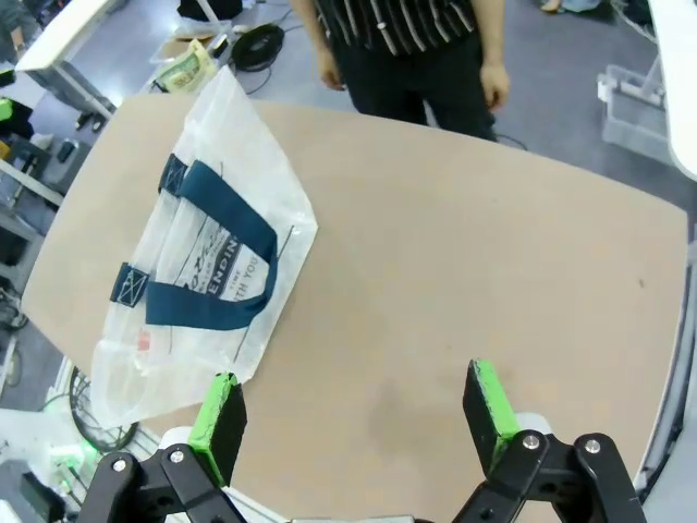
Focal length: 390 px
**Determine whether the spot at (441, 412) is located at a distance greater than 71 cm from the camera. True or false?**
false

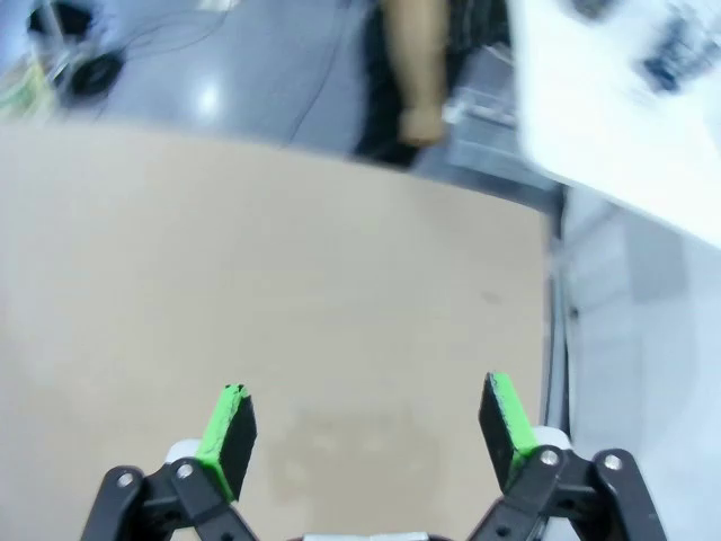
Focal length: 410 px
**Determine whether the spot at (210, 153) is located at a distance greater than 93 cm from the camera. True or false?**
false

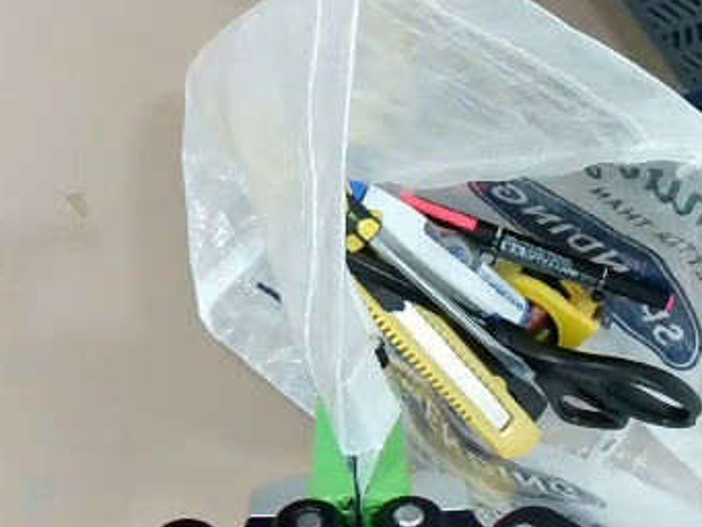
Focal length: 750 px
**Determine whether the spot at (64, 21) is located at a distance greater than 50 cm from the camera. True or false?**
false

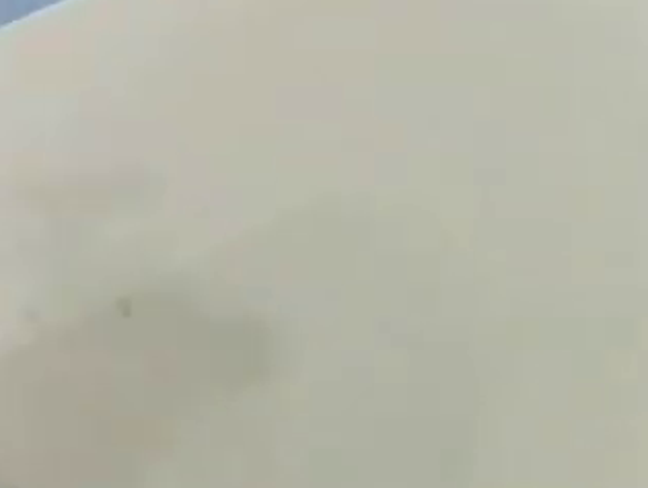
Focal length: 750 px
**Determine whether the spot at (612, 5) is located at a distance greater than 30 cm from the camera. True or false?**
true

